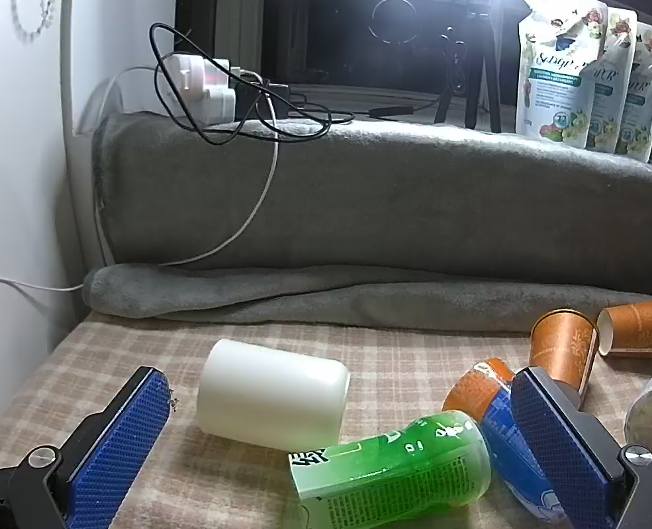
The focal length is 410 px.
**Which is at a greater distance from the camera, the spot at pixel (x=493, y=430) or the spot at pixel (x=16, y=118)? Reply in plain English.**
Comparing how far the spot at pixel (x=493, y=430) and the spot at pixel (x=16, y=118) are from the camera, the farther is the spot at pixel (x=16, y=118).

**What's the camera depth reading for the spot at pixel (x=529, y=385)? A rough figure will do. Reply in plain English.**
From the lens, the spot at pixel (x=529, y=385) is about 0.10 metres away.

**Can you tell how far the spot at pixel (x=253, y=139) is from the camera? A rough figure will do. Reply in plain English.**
The distance between the camera and the spot at pixel (x=253, y=139) comes out to 0.38 metres.

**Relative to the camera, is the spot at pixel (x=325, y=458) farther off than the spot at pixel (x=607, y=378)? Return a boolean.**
false

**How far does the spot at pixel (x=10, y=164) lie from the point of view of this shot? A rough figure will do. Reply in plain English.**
As far as I can tell, the spot at pixel (x=10, y=164) is 0.32 metres from the camera.

